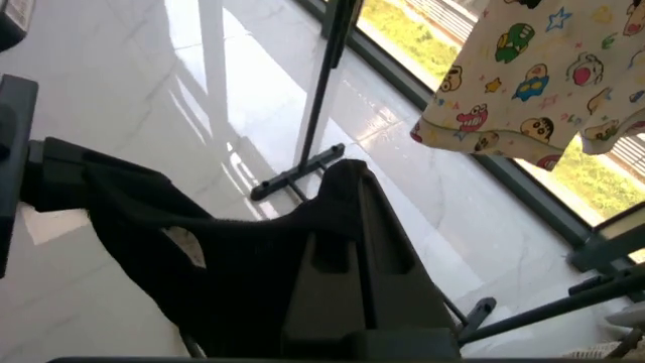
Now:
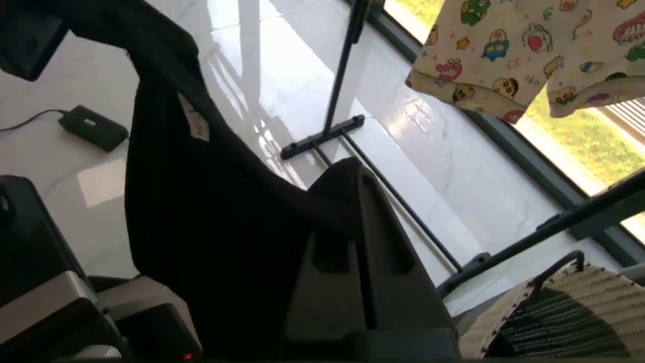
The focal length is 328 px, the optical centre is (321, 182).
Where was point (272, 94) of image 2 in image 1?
[243, 122]
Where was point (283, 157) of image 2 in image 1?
[254, 199]
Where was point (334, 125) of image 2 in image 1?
[311, 157]
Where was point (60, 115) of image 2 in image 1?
out of view
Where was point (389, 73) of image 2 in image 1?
[371, 96]
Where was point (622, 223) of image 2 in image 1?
[630, 255]
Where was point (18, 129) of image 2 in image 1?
out of view
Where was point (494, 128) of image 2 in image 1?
[490, 159]
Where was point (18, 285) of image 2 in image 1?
out of view
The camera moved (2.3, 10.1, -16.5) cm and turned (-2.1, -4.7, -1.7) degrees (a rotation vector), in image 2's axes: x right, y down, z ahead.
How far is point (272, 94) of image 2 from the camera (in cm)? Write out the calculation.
Match in image 1: (243, 122)
Lens distortion: small
With the camera's turn undone = (243, 122) rotated by (2.1, 4.7, 1.7) degrees = (272, 109)
Disparity in y = 109 − 94 = 15 px
Pixels from centre = 109 − 182 = -73 px
Depth = (focal length × move down − pixels from centre × move ahead) ÷ disparity = (328 × 10.1 − (-73) × (-16.5)) ÷ 15 = (3312.8 − 1204.5) ÷ 15 = 2108.3 ÷ 15 = 140.6 cm
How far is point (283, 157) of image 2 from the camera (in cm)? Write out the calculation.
Match in image 1: (254, 199)
Lens distortion: small
With the camera's turn undone = (254, 199) rotated by (2.1, 4.7, 1.7) degrees = (281, 185)
Disparity in y = 185 − 157 = 28 px
Pixels from centre = 185 − 182 = 3 px
Depth = (focal length × move down − pixels from centre × move ahead) ÷ disparity = (328 × 10.1 − 3 × (-16.5)) ÷ 28 = (3312.8 − (-49.5)) ÷ 28 = 3362.3 ÷ 28 = 120.1 cm
